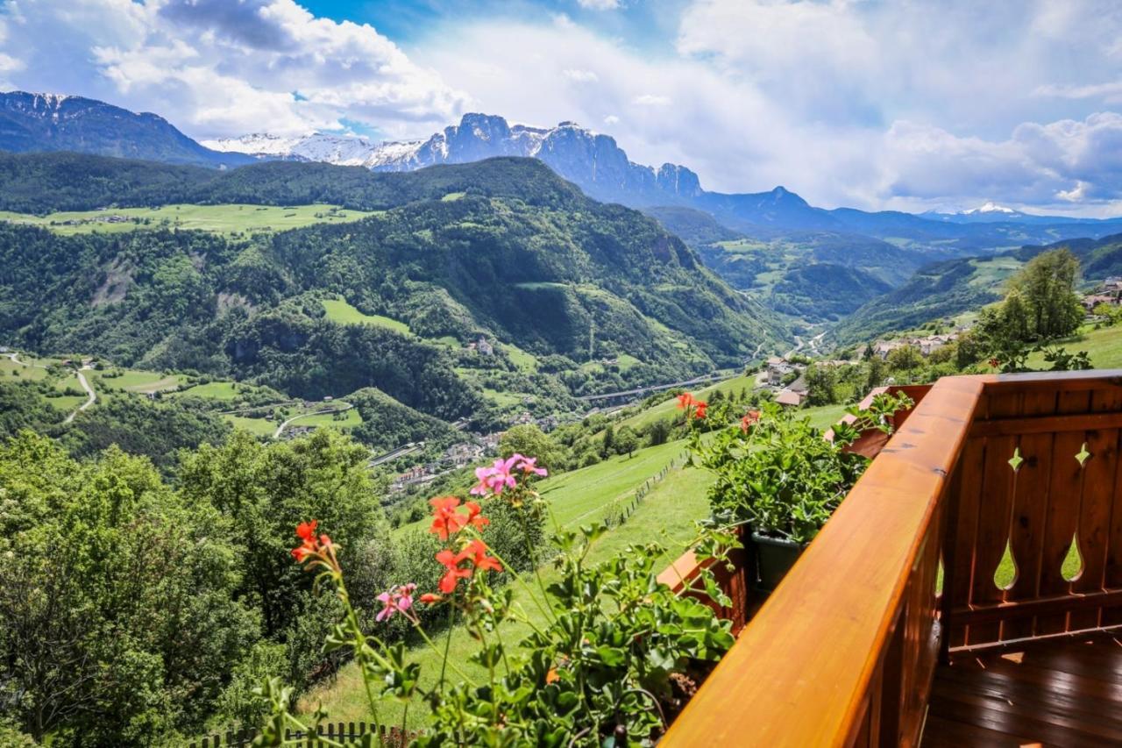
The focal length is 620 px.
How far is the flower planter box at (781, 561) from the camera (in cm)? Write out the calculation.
Edge pixels: (768, 535), (768, 592)
Real size ≈ 21.1 cm
Size in pixels = 592 - 535 = 57 px
Depth = focal length · real size / size in pixels = 620 · 21.1 / 57 = 229.5 cm
